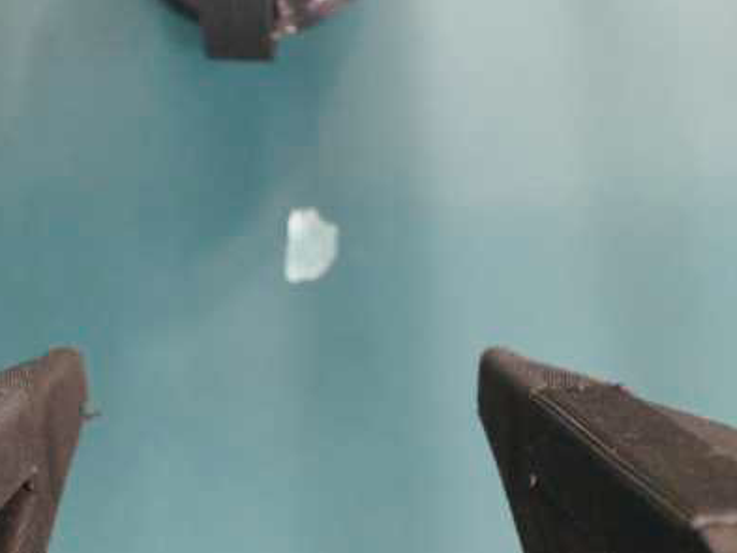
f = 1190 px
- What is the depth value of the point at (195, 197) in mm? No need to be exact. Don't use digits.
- two hundred ninety-two millimetres
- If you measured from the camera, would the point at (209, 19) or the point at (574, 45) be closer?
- the point at (209, 19)
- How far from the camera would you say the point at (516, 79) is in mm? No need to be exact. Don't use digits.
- three hundred seven millimetres
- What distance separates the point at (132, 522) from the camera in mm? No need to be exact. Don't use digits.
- two hundred sixty-five millimetres
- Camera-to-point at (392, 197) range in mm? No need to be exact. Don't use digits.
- two hundred ninety-five millimetres
